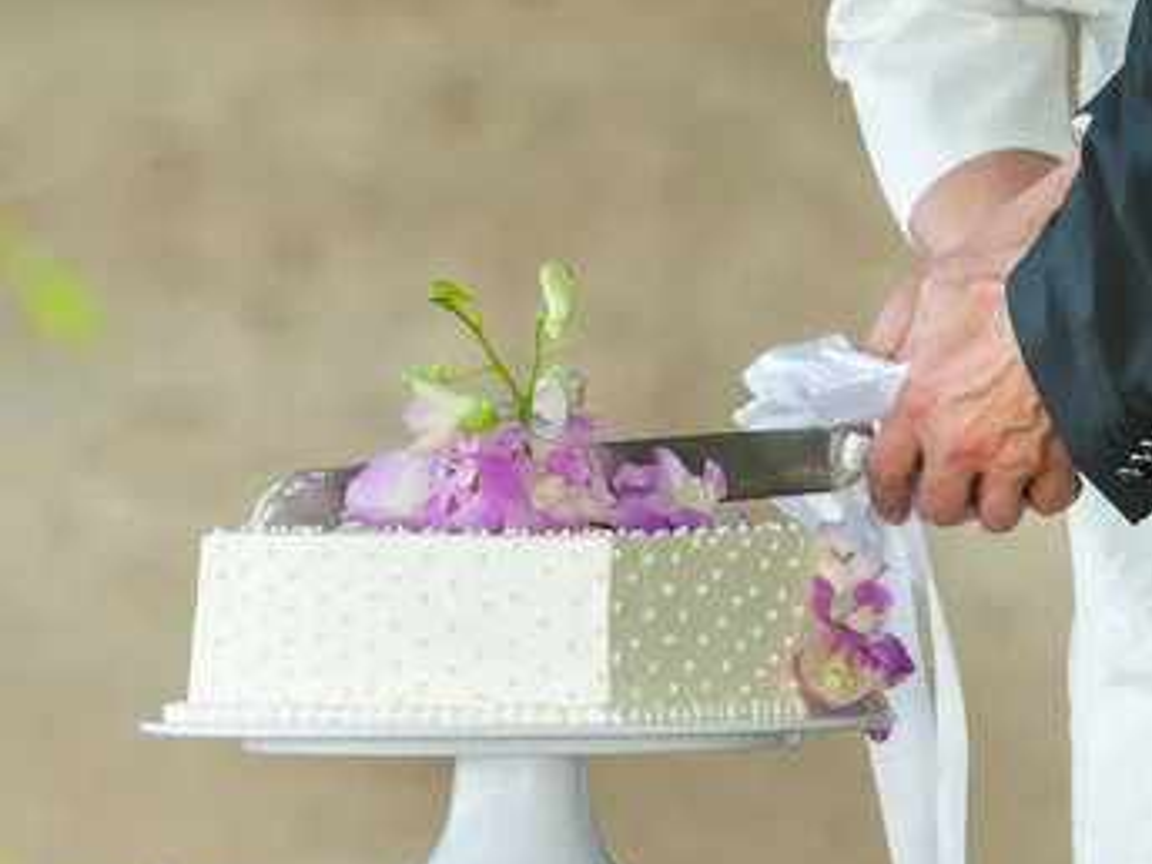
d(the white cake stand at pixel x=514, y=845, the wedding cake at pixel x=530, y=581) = 0.4 feet
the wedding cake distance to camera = 6.2 feet
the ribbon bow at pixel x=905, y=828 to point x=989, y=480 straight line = 0.8 feet
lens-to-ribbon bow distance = 6.7 feet
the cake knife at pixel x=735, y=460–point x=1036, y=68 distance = 0.9 feet
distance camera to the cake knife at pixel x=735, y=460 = 6.3 feet
